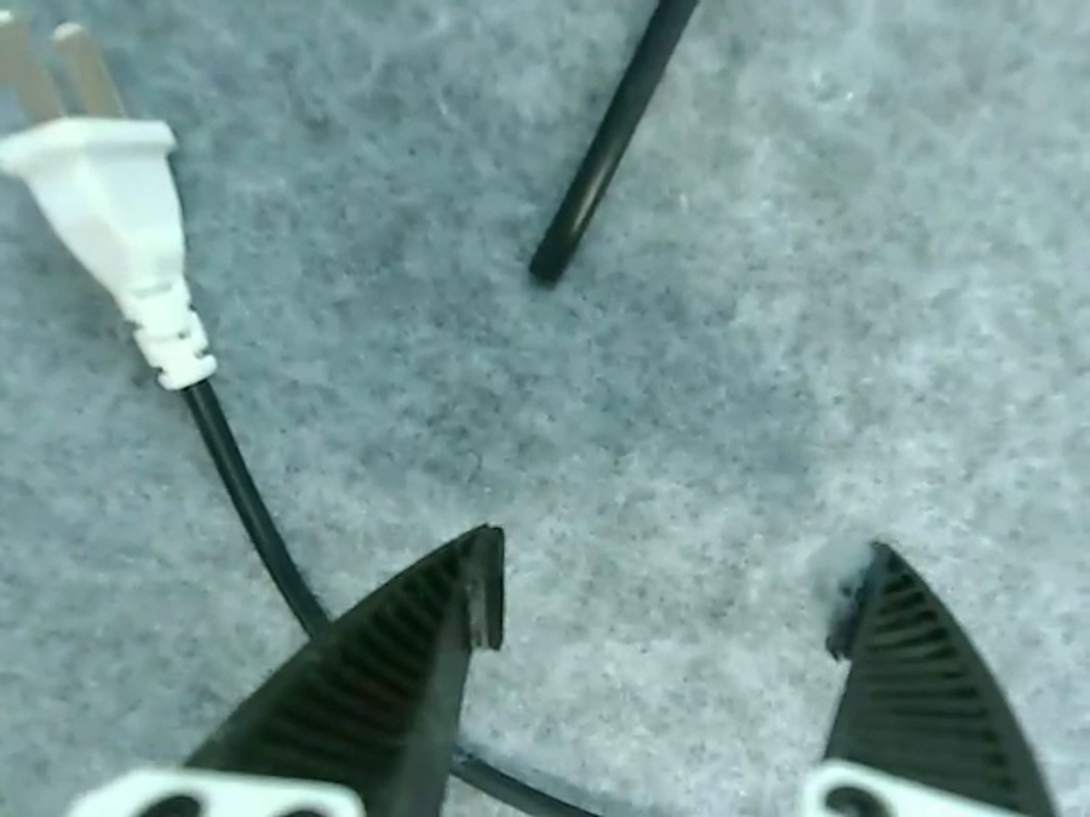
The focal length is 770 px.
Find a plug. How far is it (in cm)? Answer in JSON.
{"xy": [96, 171], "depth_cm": 10.2}
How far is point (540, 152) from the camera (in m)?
0.122
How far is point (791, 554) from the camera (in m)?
0.134
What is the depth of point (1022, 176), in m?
0.124
